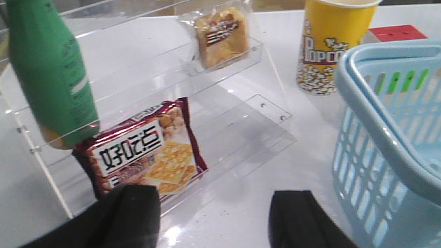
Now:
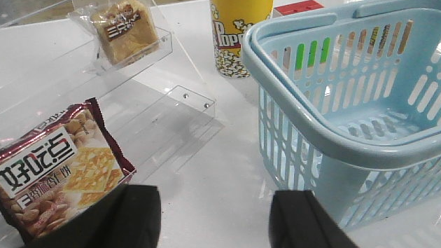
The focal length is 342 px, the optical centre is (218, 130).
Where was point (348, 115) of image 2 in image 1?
[432, 151]
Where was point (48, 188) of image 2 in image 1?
[135, 172]
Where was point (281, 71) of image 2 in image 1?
[376, 98]
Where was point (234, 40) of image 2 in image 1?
[322, 57]
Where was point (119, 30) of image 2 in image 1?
[217, 37]
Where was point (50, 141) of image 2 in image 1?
[144, 131]
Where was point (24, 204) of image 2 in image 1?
[113, 183]
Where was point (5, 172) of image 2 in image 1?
[104, 153]
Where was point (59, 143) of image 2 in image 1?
[150, 135]
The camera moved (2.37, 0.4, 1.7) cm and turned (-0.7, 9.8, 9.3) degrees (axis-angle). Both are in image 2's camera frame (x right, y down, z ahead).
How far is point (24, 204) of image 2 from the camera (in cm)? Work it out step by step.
In image 1: (113, 183)
Lens distortion: small
Corrected for the turn = (113, 183) rotated by (0.7, -9.8, -9.3) degrees = (56, 205)
Parallax in x = 56 - 24 = 32 px
Pixels from centre = 56 - 218 = -162 px
Depth = (focal length * move right - pixels from centre * move ahead) / parallax = (342 * 2.37 - (-162) * 1.7) / 32 = (810.54 - (-275.4)) / 32 = 1085.94 / 32 = 33.9 cm
